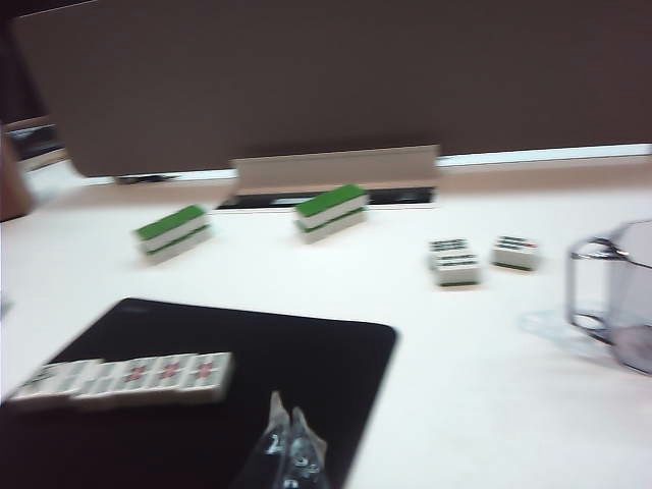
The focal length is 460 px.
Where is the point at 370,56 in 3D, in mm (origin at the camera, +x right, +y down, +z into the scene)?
(59, -284, 707)

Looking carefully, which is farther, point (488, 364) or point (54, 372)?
point (54, 372)

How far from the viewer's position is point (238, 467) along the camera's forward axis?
349 mm

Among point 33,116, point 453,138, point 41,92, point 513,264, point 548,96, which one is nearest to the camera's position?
point 513,264

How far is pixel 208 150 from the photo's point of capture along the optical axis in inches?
34.95

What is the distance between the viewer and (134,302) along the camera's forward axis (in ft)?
1.90

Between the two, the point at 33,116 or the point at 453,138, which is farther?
the point at 33,116

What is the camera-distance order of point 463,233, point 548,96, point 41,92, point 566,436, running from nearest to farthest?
point 566,436 → point 463,233 → point 548,96 → point 41,92

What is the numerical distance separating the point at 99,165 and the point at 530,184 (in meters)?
0.84

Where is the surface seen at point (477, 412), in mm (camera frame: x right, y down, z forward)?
(112, 131, 360)

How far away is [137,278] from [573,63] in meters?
0.67

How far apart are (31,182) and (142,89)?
1.625 ft

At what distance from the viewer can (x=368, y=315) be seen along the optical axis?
1.586 feet

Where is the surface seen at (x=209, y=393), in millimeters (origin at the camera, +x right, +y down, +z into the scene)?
(-106, 130, 401)

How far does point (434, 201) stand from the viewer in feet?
2.26

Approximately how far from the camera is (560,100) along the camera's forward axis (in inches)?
26.49

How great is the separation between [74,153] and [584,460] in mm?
1033

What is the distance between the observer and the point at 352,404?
38.3 cm

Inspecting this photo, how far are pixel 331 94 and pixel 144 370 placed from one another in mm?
518

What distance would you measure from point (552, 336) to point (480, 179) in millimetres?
362

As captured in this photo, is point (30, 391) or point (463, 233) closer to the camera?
point (30, 391)

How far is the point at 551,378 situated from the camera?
37.5 centimetres

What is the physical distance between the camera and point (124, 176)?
3.255 feet
